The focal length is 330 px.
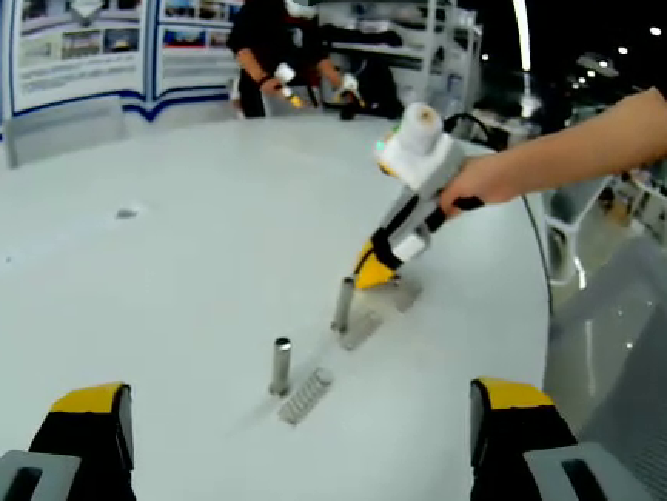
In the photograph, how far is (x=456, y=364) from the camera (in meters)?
0.289

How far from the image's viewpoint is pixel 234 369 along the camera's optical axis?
9.91 inches

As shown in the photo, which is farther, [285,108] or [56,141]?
[285,108]

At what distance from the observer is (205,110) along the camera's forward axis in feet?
7.456

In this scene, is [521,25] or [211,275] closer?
[211,275]

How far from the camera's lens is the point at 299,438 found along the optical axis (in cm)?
20.8

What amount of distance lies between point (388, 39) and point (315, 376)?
2515 millimetres

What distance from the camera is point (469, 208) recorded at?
31.7 centimetres

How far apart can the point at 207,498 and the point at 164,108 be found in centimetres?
244.4

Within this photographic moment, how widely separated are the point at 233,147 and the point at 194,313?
66.0 centimetres

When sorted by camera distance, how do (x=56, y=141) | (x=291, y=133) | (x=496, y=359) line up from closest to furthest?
(x=496, y=359) → (x=56, y=141) → (x=291, y=133)

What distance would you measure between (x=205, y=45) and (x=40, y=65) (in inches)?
49.67

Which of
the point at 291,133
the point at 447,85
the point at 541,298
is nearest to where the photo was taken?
the point at 541,298

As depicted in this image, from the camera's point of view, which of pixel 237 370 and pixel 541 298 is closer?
pixel 237 370

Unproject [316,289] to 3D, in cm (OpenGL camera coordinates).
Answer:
(-1.9, -4.3, -36.4)

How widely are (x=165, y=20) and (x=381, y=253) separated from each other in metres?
2.341

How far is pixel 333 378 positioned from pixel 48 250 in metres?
0.409

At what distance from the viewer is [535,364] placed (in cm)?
29.3

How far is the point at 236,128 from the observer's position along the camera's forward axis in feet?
3.531

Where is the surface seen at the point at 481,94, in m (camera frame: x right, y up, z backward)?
(2.035, 2.021, -3.698)

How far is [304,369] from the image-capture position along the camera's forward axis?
26.5 centimetres

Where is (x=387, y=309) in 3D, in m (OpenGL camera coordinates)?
(0.059, -0.064, -0.350)

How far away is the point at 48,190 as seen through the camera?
48.0 centimetres
